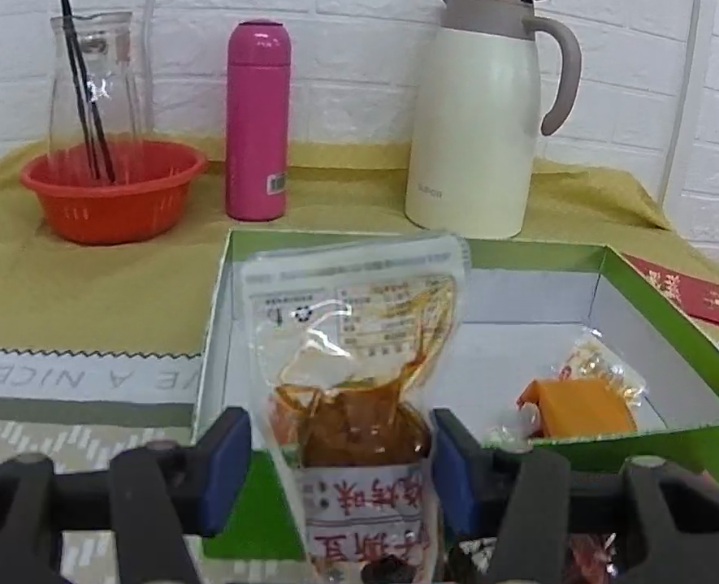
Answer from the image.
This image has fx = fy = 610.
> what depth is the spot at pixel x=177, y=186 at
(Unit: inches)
20.9 inches
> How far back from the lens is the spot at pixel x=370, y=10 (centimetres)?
61.3 centimetres
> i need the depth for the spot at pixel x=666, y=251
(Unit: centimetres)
64.4 centimetres
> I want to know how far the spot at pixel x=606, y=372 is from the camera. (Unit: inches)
13.6 inches
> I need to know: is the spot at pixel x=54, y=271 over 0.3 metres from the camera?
yes
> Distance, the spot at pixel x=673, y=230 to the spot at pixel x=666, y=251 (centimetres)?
9.8 centimetres
